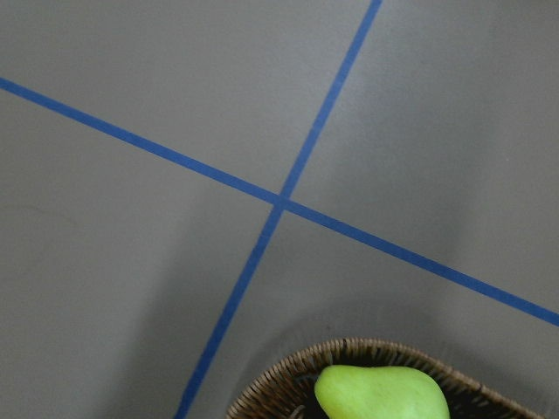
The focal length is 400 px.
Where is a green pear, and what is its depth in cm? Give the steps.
Position in the image: (380, 396)
Edge pixels: (314, 392), (442, 392)
Apparent span = 442 - 314 = 128 px
Real span ~ 8.4 cm
Distance = focal length * real span / apparent span = 400 * 8.4 / 128 = 26.2 cm
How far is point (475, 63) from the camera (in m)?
0.383
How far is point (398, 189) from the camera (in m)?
0.357
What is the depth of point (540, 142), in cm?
36.8
